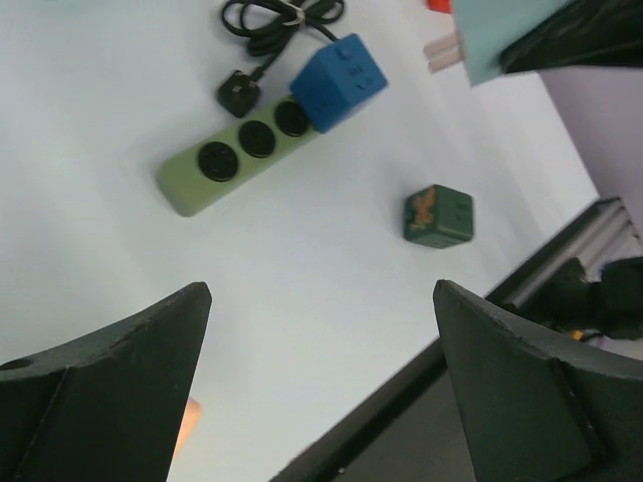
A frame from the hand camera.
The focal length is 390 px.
Side of the plug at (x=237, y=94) the gripper is on (as seen in the image): right
Left/right direction to push the blue cube at (x=343, y=75) to the plug: left.
to get centred horizontally in the frame, the dark green cube adapter needs to go left.
Looking at the image, the dark green cube adapter is positioned relative to the blue cube at (x=343, y=75) in this vertical direction: down.
